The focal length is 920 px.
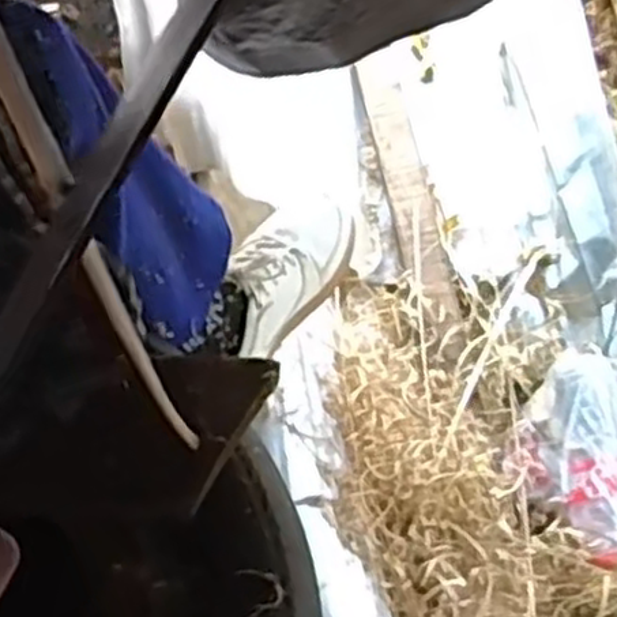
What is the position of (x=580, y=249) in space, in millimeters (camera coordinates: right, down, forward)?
(315, -65, 1104)

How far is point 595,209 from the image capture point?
3.600ft

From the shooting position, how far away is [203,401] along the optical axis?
63.2 cm

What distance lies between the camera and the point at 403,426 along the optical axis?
1012mm

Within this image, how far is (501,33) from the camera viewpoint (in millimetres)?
1244

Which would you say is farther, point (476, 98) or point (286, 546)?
point (476, 98)

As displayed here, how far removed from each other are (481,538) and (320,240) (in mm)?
350

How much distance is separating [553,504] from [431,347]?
22.1 cm

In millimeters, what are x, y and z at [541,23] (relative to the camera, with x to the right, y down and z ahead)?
(298, -364, 1249)

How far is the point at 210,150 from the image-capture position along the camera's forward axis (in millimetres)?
979

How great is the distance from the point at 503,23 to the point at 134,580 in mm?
905

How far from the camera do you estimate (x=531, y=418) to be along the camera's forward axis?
3.374 ft

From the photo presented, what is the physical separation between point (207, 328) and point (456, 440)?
31.7 centimetres

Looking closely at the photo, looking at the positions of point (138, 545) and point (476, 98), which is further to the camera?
point (476, 98)

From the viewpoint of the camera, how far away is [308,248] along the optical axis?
3.111ft

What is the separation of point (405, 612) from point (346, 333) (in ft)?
1.047

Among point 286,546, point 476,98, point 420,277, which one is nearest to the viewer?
point 286,546

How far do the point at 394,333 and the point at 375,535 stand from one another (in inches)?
10.81

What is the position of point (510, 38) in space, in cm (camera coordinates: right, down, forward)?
(25.7, -34.4, 124.1)

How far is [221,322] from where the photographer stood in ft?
2.801

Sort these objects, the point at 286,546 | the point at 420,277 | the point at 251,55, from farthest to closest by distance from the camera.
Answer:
the point at 420,277
the point at 251,55
the point at 286,546

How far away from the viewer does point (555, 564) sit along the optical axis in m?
0.979

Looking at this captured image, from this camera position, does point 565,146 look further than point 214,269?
Yes
